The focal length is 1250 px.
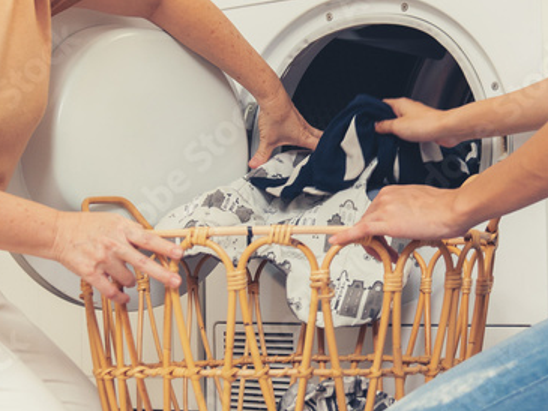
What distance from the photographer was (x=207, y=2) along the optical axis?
1.67 m

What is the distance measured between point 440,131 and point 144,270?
38cm

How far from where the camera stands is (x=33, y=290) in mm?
2277

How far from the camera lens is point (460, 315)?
4.48 ft

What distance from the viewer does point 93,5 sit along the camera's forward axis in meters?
1.64

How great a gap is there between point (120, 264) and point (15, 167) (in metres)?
0.34

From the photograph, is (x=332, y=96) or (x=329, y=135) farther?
(x=332, y=96)

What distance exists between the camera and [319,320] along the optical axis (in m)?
1.47

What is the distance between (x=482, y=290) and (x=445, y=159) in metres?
0.23

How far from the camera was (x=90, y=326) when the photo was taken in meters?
1.40

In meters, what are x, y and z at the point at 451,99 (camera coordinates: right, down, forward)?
(0.26, -0.16, 1.83)

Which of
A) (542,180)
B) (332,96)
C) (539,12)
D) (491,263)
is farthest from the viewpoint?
(332,96)

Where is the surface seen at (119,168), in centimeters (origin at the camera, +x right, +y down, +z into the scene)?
(-19, -5, 154)

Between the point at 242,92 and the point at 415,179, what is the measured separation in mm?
359

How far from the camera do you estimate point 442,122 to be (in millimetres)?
1401

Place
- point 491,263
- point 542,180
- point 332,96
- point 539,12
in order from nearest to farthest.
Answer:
point 542,180, point 491,263, point 539,12, point 332,96

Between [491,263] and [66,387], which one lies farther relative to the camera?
[66,387]

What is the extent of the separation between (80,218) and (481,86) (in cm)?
61

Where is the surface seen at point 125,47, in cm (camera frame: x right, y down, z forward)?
(-19, -20, 159)

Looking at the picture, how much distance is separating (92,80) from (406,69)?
21.2 inches

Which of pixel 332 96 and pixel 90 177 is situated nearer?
pixel 90 177

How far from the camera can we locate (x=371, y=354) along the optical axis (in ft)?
5.07

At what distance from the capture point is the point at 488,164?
5.35ft
